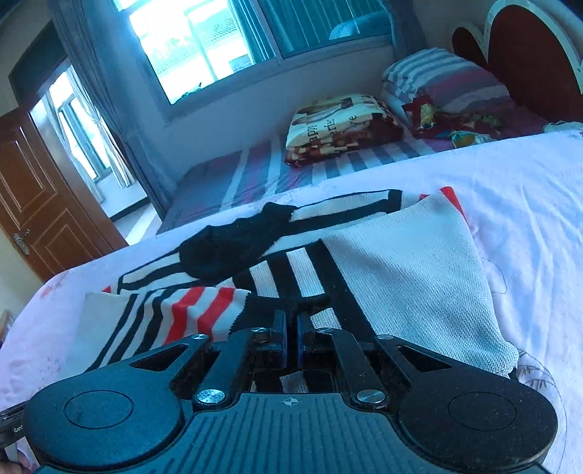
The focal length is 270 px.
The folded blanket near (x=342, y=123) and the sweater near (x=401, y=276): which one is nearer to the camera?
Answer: The sweater
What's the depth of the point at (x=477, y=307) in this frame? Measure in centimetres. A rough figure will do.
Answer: 14 cm
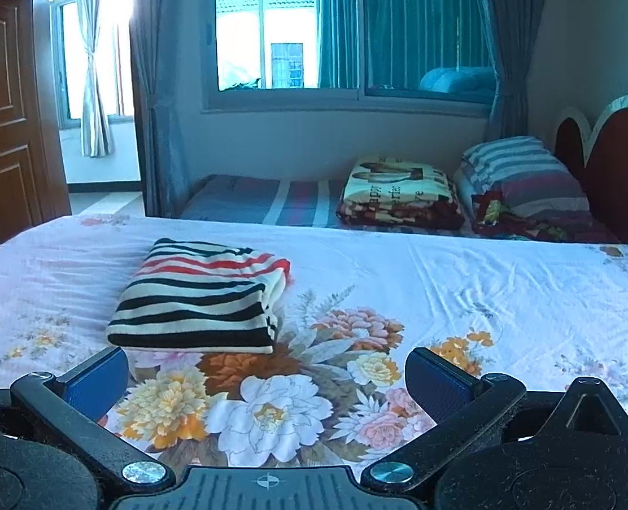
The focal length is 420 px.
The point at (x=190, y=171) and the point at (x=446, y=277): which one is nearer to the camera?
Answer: The point at (x=446, y=277)
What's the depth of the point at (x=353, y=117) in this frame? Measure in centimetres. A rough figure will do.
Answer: 211 cm
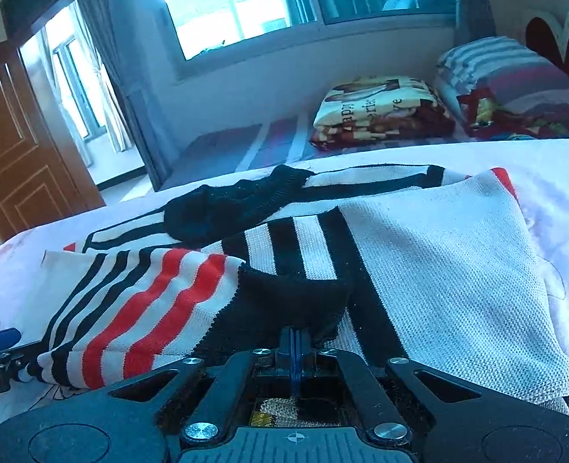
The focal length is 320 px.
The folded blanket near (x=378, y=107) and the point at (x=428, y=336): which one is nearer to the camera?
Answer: The point at (x=428, y=336)
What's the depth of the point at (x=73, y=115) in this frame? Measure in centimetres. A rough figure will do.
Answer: 303 cm
